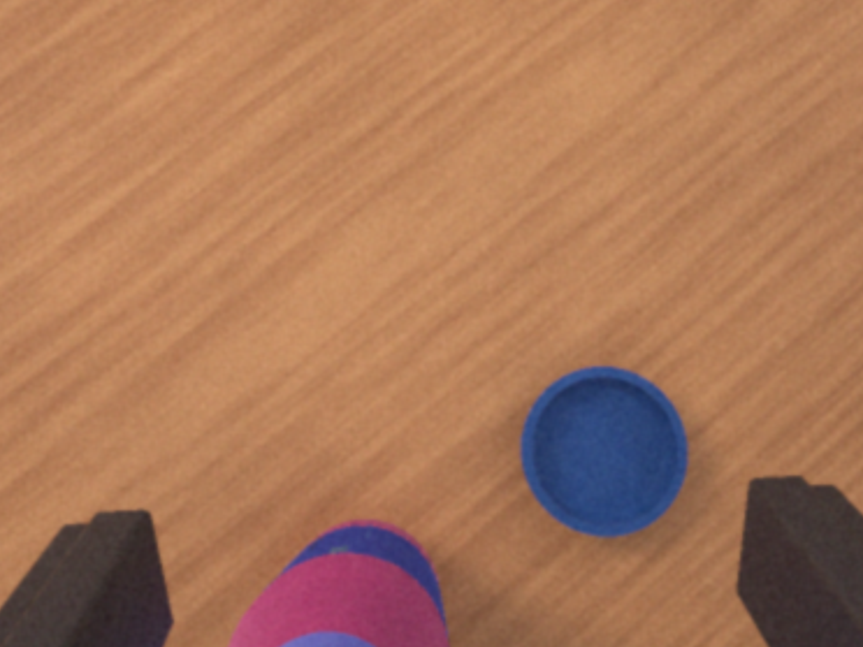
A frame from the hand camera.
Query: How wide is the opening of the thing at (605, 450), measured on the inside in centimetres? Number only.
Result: 4.5
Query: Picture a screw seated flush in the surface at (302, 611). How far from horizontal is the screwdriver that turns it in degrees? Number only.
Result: 25
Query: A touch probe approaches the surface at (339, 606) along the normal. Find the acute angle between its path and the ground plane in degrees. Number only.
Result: 25
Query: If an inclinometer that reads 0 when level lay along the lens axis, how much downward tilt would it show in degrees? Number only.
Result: 82
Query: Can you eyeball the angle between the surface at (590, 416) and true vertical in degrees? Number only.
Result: 90
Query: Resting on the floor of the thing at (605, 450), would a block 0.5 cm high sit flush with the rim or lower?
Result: yes
